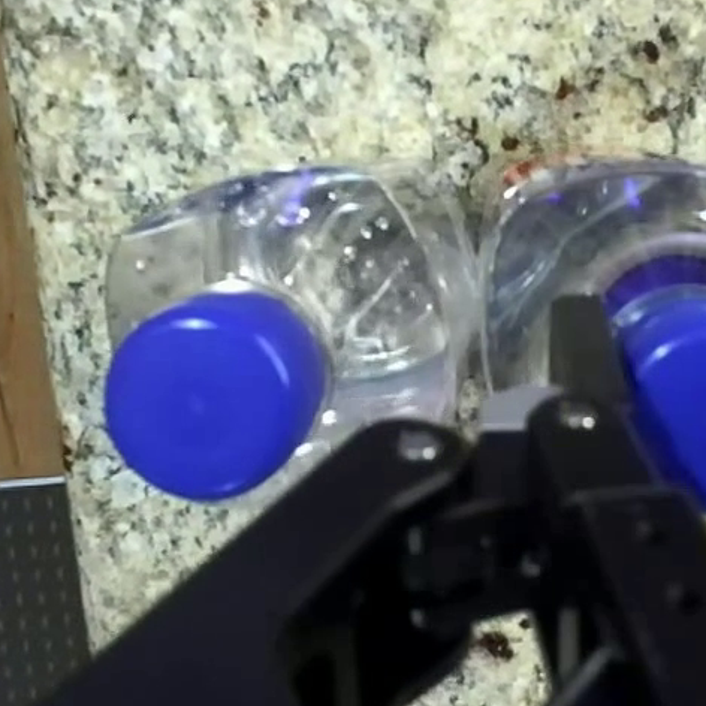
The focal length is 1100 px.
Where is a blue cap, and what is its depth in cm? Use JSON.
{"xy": [214, 377], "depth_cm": 15.9}
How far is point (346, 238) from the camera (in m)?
0.201
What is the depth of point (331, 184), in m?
0.210
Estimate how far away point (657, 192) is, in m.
0.195
